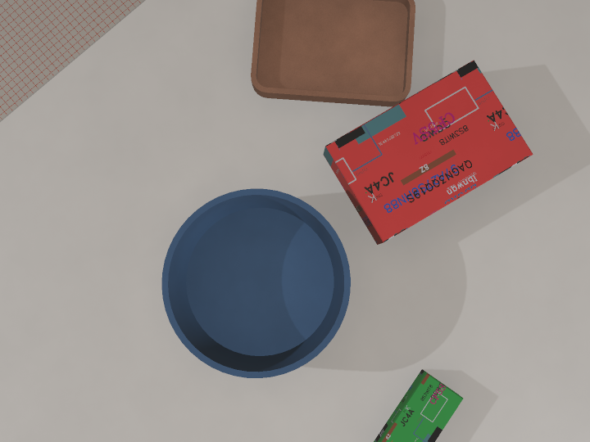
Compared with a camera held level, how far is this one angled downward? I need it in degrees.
85
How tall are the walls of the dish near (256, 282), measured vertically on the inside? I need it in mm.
49
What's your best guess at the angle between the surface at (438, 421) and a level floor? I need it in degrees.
0
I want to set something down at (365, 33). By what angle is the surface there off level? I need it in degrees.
0
